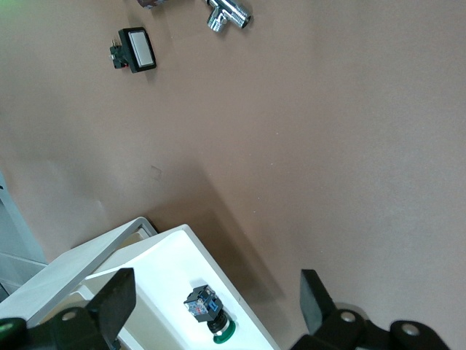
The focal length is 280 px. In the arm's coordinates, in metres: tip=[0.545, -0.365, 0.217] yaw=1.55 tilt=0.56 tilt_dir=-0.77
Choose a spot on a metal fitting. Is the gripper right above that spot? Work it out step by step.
Metal fitting: at (223, 16)
Going straight down, the gripper lands at: (297, 149)
Offset right in the image ≈ -0.086 m
Offset up in the image ≈ 0.143 m
Image right, in the arm's axes = (cos(yaw), sin(yaw)) = (cos(1.55), sin(1.55)) = (0.021, 1.000)
Image up, in the arm's axes = (-sin(yaw), cos(yaw)) = (-1.000, 0.021)
Move = offset right × image right + offset up × image up = -0.086 × (0.021, 1.000) + 0.143 × (-1.000, 0.021) = (-0.145, -0.083) m
Target = tip + move = (0.545, -0.365) + (-0.145, -0.083) = (0.400, -0.448) m
Distance to move = √((-0.145)² + (-0.083)²) = 0.167 m
Lined up (within 0.02 m)? 0.167 ≥ 0.02, so no
